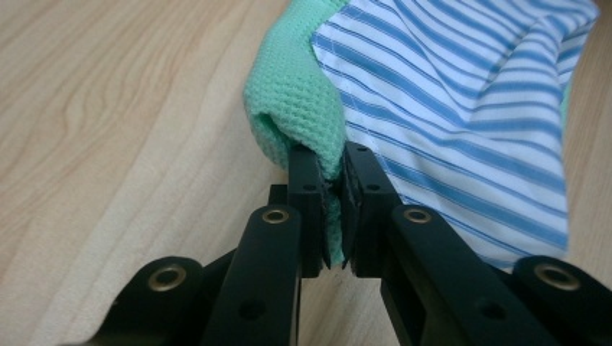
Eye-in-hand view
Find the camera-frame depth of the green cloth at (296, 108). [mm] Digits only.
90
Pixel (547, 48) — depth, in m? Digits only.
0.121
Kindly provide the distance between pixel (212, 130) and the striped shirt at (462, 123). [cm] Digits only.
9.6
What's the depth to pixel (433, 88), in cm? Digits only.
11.0
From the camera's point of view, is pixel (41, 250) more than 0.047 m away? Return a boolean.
true
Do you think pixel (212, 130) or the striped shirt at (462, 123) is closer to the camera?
striped shirt at (462, 123)
